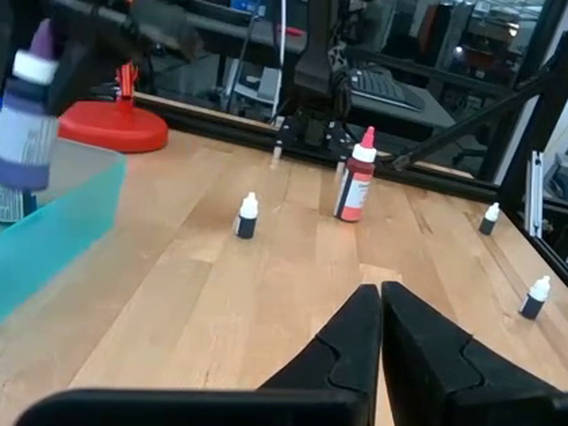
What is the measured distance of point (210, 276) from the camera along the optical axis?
1.281 feet

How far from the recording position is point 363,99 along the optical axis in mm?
1040

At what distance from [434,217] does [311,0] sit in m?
0.355

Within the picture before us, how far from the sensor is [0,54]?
0.325 m

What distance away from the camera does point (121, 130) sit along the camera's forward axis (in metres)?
0.608

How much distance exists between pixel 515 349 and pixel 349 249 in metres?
0.197

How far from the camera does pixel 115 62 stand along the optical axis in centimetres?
33.4

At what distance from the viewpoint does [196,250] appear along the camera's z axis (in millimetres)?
423

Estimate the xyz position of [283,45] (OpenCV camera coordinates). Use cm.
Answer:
(0.2, -37.6, 100.1)

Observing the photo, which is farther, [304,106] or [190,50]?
[304,106]

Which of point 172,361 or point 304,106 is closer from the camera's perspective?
point 172,361

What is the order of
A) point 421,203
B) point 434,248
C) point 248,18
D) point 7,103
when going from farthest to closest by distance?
point 248,18, point 421,203, point 434,248, point 7,103

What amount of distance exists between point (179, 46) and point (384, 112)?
0.781 metres

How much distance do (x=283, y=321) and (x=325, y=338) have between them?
0.938 ft

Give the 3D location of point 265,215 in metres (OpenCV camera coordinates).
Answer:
(-0.020, 0.003, 0.520)

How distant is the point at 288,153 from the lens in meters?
0.729

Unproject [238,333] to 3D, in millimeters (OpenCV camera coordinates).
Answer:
(-33, 90, 331)

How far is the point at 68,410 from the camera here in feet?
0.119

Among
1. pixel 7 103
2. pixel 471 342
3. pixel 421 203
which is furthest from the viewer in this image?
pixel 421 203

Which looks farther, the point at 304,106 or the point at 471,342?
the point at 304,106

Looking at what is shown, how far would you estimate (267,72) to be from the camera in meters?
1.055

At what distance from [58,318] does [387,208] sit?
0.438 meters

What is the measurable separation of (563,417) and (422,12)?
3721mm
